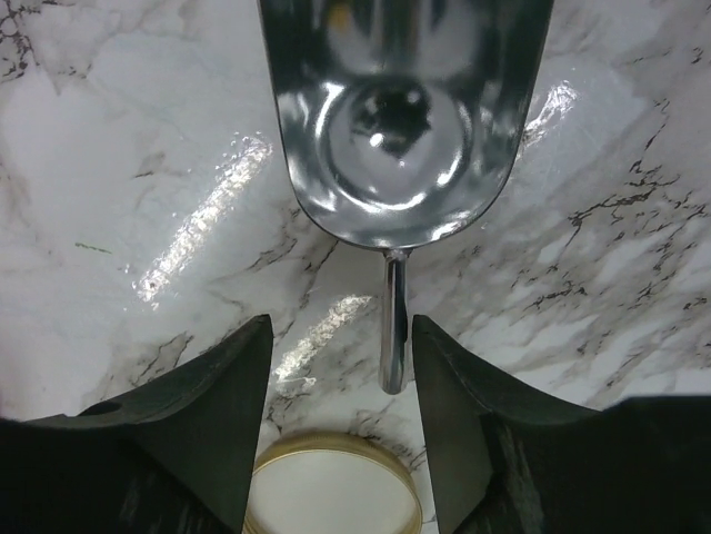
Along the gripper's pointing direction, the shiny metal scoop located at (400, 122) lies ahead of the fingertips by one inch.
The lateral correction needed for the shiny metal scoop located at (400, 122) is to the right.
